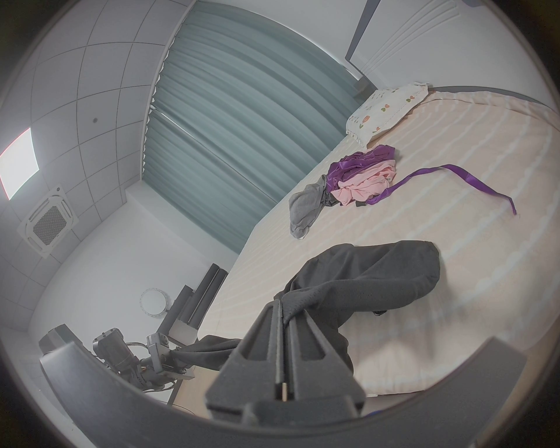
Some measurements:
[request] How far off is pixel (263, 159) from whoever took this picture (meters)? Format: JSON
[reply] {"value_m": 1.74}
[request] Camera distance of pixel (150, 311) (meters)? Format: JSON
[reply] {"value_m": 1.86}
[request] Estimate depth: pixel (189, 330). (Unit: meters) Format: JSON
[reply] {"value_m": 2.03}
[request] Is pixel (229, 299) at a shallower depth than pixel (251, 196)? Format: JSON
[reply] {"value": true}
